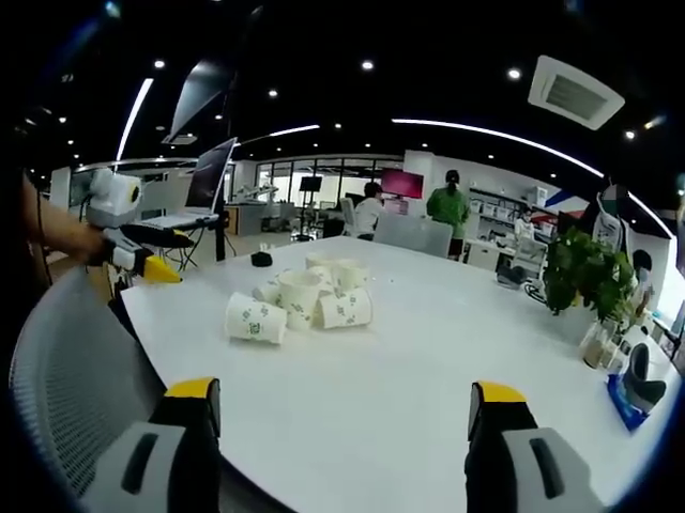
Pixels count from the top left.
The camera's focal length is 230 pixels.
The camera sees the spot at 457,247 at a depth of 2275 mm.
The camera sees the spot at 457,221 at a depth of 2146 mm.
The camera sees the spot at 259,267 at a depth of 659 mm.
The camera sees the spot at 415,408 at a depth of 228 mm.
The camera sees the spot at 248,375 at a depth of 252 mm.
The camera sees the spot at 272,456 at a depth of 152 mm.
